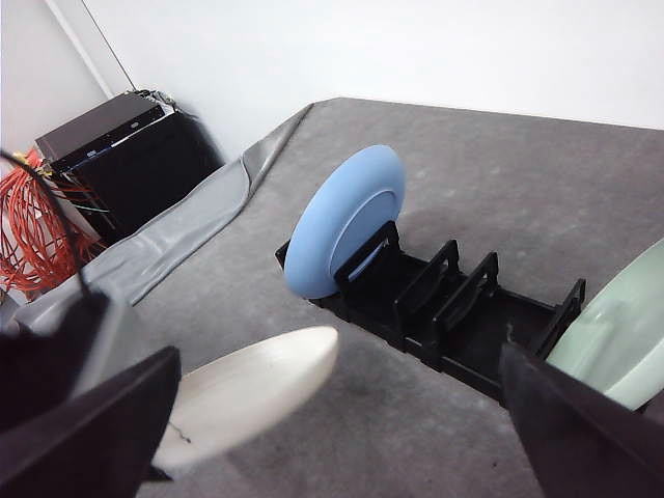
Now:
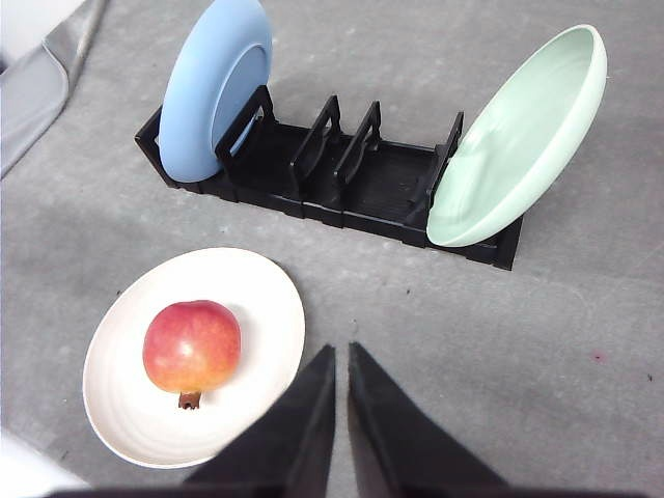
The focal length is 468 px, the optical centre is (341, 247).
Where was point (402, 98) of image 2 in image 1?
[533, 245]
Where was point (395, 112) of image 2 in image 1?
[522, 259]
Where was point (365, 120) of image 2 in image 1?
[479, 269]
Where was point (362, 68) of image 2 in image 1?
[498, 209]
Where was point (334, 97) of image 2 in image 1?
[453, 240]
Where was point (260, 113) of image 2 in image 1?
[387, 243]
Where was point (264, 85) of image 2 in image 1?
[392, 221]
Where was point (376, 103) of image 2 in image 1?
[493, 253]
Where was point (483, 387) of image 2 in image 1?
out of view
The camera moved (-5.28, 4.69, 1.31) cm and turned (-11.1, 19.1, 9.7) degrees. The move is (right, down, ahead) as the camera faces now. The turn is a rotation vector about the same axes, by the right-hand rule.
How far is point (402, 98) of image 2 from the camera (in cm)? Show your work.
Match in image 1: (533, 245)
Lens distortion: small
Without the rotation = (533, 245) rotated by (11.1, -19.1, -9.7) degrees = (360, 138)
Disparity in x = 360 − 402 = -42 px
Pixels from centre = 360 − 341 = 19 px
Depth = (focal length × move right − pixels from centre × move ahead) ÷ disparity = (468 × (-5.28) − 19 × 1.31) ÷ (-42) = (-2471.04 − 24.89) ÷ (-42) = -2495.93 ÷ (-42) = 59.4 cm
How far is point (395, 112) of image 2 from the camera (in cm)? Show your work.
Match in image 1: (522, 259)
Lens distortion: small
Without the rotation = (522, 259) rotated by (11.1, -19.1, -9.7) degrees = (352, 153)
Disparity in x = 352 − 395 = -43 px
Pixels from centre = 352 − 341 = 11 px
Depth = (focal length × move right − pixels from centre × move ahead) ÷ disparity = (468 × (-5.28) − 11 × 1.31) ÷ (-43) = (-2471.04 − 14.41) ÷ (-43) = -2485.45 ÷ (-43) = 57.8 cm
